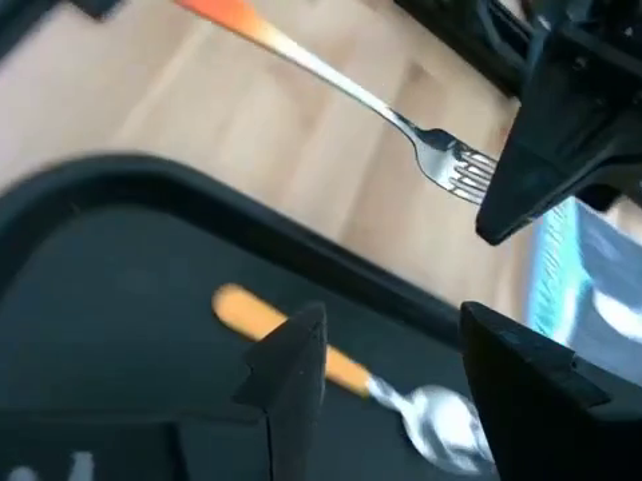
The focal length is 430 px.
The estimated depth of the tray @ (54, 307) from the camera is 20.0cm.
Relative to the camera, the spoon @ (349, 374) sits at a depth of 24.3cm.
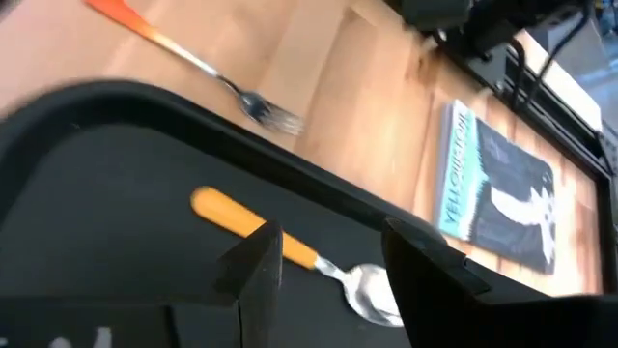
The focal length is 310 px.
The estimated depth of the spoon @ (289, 253) from the camera is 22.1cm.
Relative to the camera, the spot at (548, 188) sits at a depth of 42.9cm.
